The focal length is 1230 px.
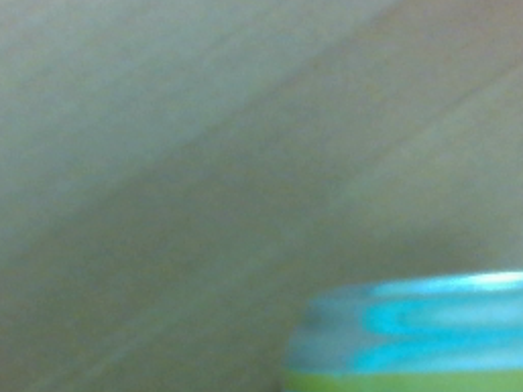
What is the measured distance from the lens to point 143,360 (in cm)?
13.5

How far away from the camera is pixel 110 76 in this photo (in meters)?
0.137

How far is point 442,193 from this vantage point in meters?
0.143

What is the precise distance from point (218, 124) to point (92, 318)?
0.084 feet

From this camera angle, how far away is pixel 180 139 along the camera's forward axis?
0.450 feet

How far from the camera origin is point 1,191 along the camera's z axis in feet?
0.440

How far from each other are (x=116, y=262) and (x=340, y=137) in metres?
0.029

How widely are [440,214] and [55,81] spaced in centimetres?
4.6

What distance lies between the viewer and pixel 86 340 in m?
0.134

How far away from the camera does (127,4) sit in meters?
0.138

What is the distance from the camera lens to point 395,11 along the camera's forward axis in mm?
142

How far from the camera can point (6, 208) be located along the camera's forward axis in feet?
0.440

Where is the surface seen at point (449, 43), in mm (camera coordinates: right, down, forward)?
(21, -17, 143)

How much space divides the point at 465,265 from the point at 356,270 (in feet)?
0.042

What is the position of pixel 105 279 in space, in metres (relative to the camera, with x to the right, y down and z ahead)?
(-0.017, 0.009, 0.135)

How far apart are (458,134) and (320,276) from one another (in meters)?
0.023

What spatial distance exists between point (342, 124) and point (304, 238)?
0.53 inches

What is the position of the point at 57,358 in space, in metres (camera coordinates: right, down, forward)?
(-0.022, 0.018, 0.133)
